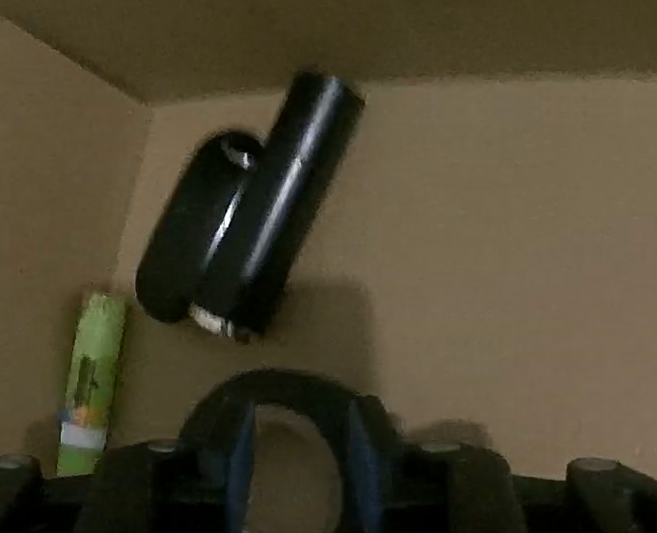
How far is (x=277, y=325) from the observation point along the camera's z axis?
219mm

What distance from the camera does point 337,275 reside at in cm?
21.6

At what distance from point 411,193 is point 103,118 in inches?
4.30

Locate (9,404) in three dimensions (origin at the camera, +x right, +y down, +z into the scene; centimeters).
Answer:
(-10.1, 4.4, 20.7)

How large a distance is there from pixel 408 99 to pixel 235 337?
0.090 m

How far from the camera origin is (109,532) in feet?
0.250

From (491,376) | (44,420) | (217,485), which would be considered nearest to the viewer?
(217,485)

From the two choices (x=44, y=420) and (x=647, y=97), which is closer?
(x=647, y=97)

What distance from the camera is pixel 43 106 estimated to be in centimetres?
21.1

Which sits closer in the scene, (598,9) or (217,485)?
(217,485)

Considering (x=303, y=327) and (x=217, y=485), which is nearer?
(x=217, y=485)

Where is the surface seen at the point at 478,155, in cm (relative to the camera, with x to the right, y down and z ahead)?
(4.4, -3.3, 20.4)

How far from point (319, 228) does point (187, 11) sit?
0.078 metres

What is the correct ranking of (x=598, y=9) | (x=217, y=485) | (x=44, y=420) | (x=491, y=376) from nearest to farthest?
(x=217, y=485), (x=598, y=9), (x=491, y=376), (x=44, y=420)

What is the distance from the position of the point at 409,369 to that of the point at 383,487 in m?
0.099

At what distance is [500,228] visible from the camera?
0.198 m

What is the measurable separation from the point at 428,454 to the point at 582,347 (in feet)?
0.299

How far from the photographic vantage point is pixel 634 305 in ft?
0.581

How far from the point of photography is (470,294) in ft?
0.649

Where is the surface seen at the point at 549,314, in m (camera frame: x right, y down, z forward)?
(0.060, 0.013, 0.186)

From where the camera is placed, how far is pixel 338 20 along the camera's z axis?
0.619 feet

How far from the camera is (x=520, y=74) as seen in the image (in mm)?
201

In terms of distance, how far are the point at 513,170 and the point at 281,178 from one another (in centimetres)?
6.8
